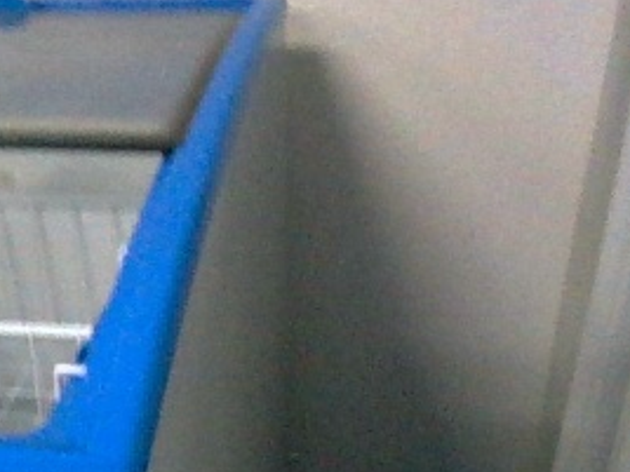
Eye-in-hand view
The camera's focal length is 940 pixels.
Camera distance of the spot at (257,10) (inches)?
about 31.4 in
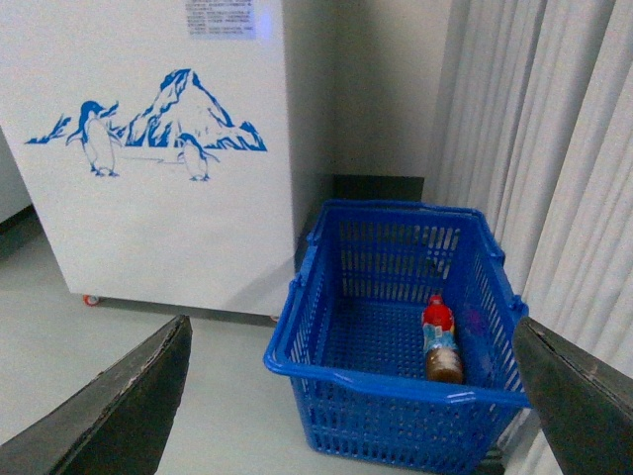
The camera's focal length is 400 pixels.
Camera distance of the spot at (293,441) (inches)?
about 25.7 in
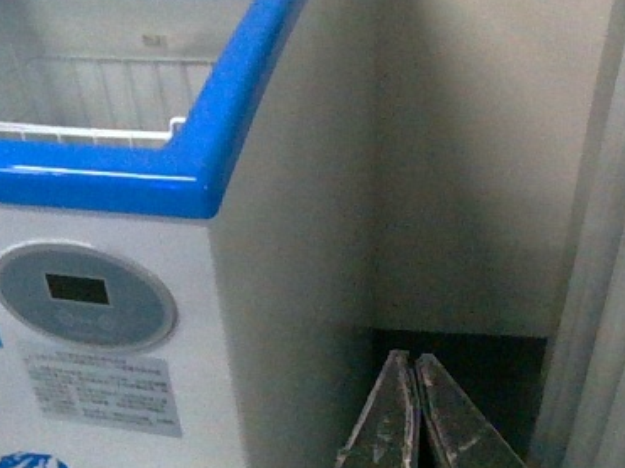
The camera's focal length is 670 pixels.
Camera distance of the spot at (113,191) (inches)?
about 13.5 in
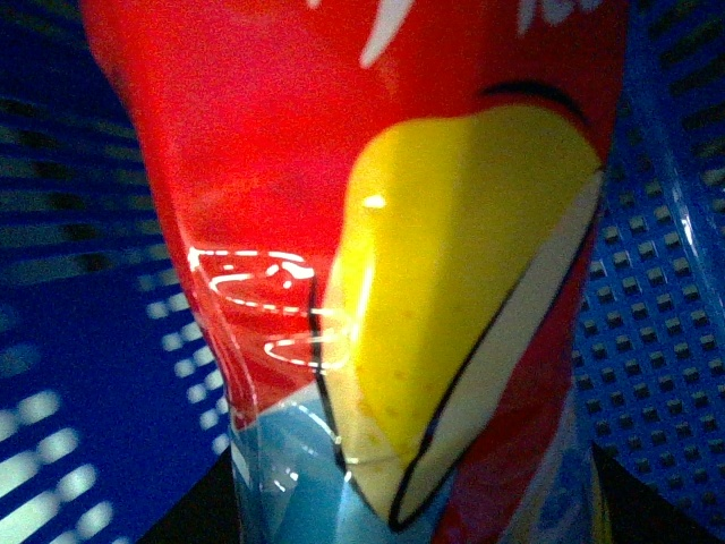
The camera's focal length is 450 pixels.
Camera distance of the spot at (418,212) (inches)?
about 2.3 in
